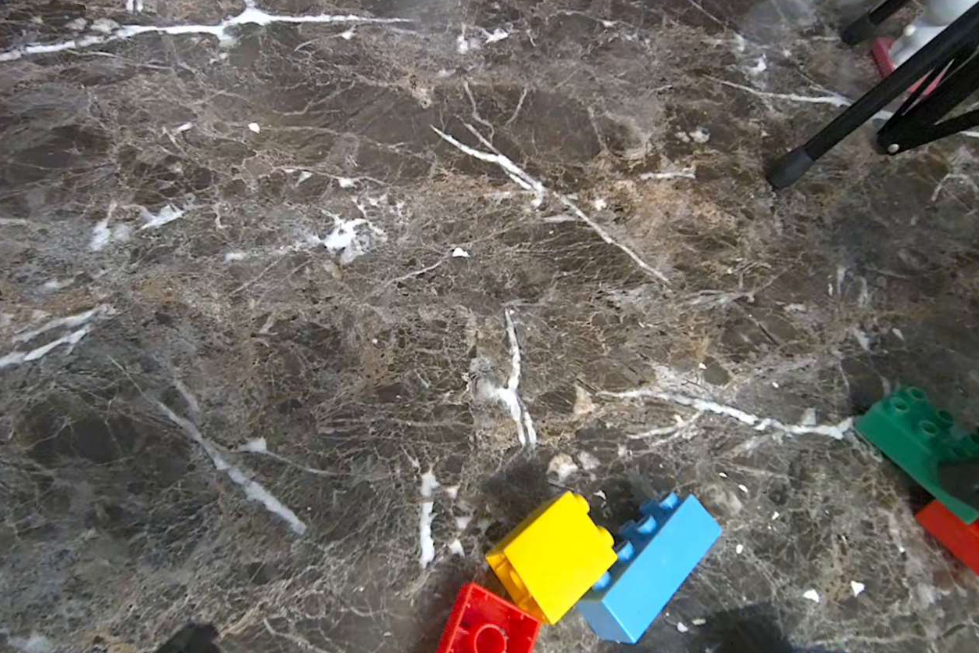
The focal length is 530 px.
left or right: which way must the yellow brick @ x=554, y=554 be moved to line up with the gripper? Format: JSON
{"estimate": "left"}
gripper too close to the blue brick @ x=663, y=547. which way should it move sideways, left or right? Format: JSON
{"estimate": "left"}
